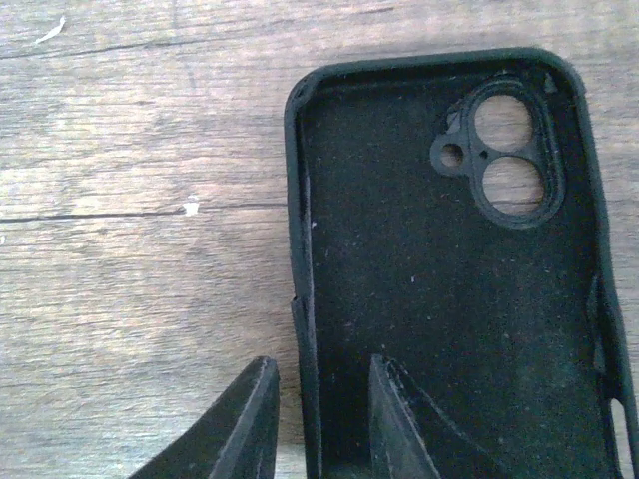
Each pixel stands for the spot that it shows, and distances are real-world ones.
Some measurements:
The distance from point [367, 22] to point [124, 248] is 4in.
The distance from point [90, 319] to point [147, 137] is 2in.
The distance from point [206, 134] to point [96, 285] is 2in.
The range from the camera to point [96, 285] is 4in.
